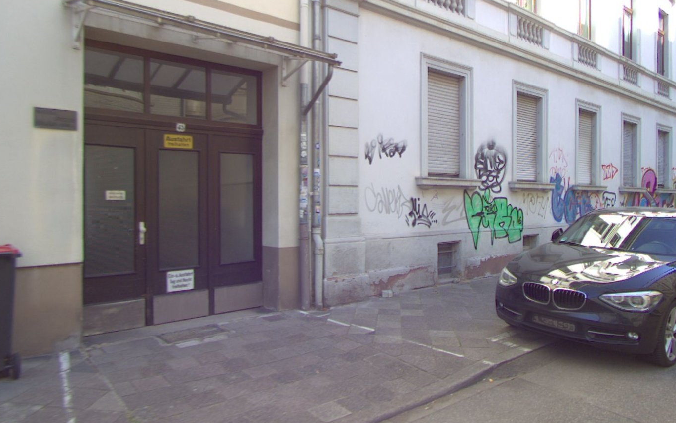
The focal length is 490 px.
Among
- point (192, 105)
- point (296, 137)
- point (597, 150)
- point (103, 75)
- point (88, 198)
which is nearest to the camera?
point (88, 198)

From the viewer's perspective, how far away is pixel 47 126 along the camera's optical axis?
4.71 meters

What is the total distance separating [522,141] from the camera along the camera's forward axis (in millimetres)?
10300

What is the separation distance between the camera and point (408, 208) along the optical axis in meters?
7.93

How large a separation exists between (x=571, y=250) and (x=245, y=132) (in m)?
4.21

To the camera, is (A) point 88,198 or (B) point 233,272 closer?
(A) point 88,198

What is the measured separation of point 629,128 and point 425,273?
9639 mm

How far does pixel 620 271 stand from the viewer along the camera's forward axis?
4.73m

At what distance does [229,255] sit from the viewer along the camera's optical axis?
761cm

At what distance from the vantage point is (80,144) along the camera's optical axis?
5318 mm

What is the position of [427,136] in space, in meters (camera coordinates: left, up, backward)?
(-1.49, 1.21, -8.13)

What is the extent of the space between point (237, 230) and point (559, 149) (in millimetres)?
7582

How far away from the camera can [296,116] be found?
6.52 m

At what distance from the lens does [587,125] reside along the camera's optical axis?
12.2 m

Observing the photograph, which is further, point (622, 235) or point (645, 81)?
point (645, 81)

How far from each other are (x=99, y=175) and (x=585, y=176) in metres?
11.1

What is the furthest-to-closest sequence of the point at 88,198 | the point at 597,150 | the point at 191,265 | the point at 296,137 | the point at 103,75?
the point at 597,150
the point at 103,75
the point at 296,137
the point at 191,265
the point at 88,198

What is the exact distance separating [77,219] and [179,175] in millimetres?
1213

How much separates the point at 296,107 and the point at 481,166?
4195mm

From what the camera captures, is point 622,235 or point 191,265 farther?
point 622,235

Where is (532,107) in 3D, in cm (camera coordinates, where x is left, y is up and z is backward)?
(-423, 218, -1054)

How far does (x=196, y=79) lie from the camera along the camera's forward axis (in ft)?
27.2

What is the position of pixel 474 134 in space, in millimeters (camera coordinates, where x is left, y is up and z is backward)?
(-2501, 1364, -8915)
